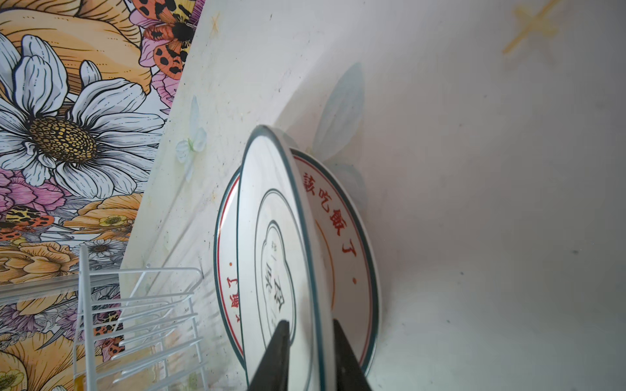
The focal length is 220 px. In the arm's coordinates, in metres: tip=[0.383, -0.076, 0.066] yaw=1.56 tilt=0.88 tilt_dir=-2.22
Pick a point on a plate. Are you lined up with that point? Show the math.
Plate: at (281, 274)
Going straight down, the gripper lands at: (306, 330)
Gap right in the picture ≈ -0.029 m
Gap up in the picture ≈ 0.015 m
Picture right, in the arm's axes = (cos(yaw), sin(yaw)) = (cos(1.56), sin(1.56)) = (0.011, 1.000)
Picture up, in the arm's axes = (-sin(yaw), cos(yaw)) = (-1.000, 0.011)
Move = gap right × picture right + gap up × picture up = -0.029 × (0.011, 1.000) + 0.015 × (-1.000, 0.011) = (-0.015, -0.029) m
Target = tip + move = (0.383, -0.076) + (-0.015, -0.029) = (0.368, -0.105) m
Length of the move = √((-0.015)² + (-0.029)²) = 0.033 m
Lined up (within 0.02 m)? 0.033 ≥ 0.02, so no
